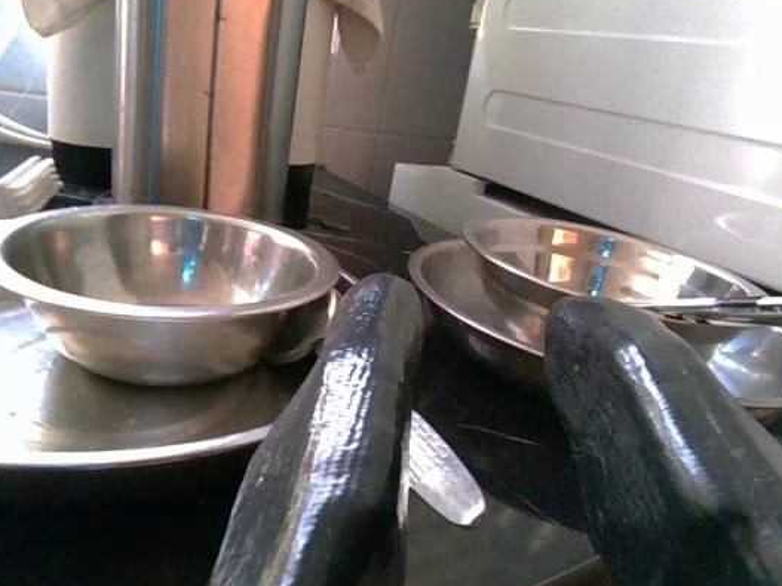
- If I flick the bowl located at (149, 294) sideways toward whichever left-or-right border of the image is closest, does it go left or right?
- left
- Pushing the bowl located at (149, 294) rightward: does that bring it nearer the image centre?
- yes
